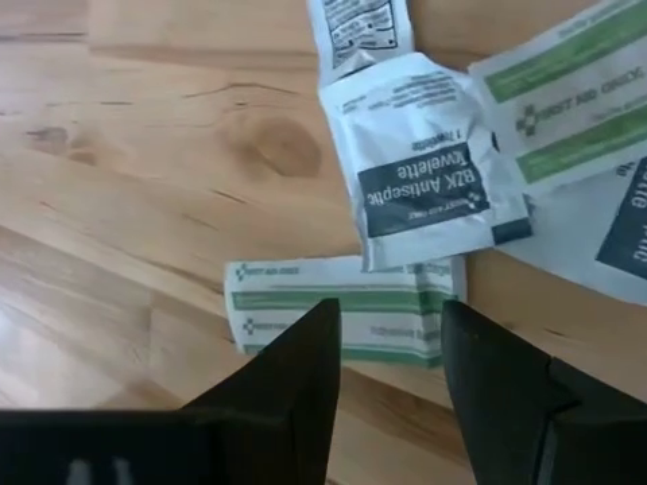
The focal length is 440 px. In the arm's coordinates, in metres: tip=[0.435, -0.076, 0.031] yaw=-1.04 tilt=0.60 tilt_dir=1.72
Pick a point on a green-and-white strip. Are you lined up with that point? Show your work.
Green-and-white strip: at (380, 318)
Spot straight below the gripper: (433, 304)
Error right in the picture ≈ -0.018 m
Error up in the picture ≈ -0.007 m
Picture right, in the arm's axes = (cos(yaw), sin(yaw)) = (cos(-1.04), sin(-1.04)) = (0.506, -0.862)
Picture up, in the arm's axes = (-sin(yaw), cos(yaw)) = (0.862, 0.506)
Move = error right · picture right + error up · picture up = -0.018 · (0.506, -0.862) + (-0.007) · (0.862, 0.506) = (-0.015, 0.012) m
New position = tip + move = (0.435, -0.076) + (-0.015, 0.012) = (0.420, -0.064) m
Distance to move = √((-0.015)² + 0.012²) = 0.019 m
Lined up (within 0.02 m)? 0.019 < 0.02, so yes
